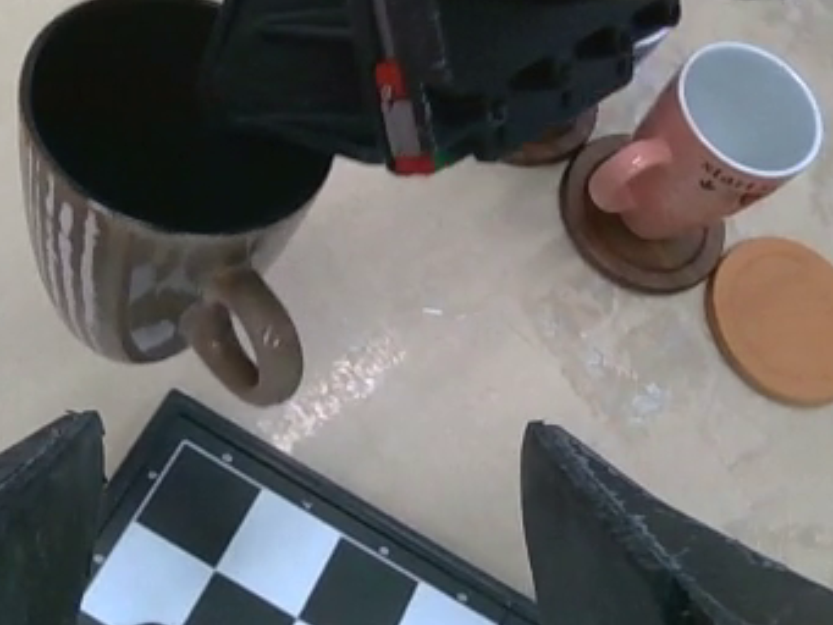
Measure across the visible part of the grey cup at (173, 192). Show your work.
Real size ≈ 5.8 cm
Endpoints: (23, 172), (307, 210)
Size in the image = √((307 − 23)² + (210 − 172)²) = 287 px
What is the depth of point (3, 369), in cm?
38.3
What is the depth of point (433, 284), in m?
0.445
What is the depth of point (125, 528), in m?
0.351
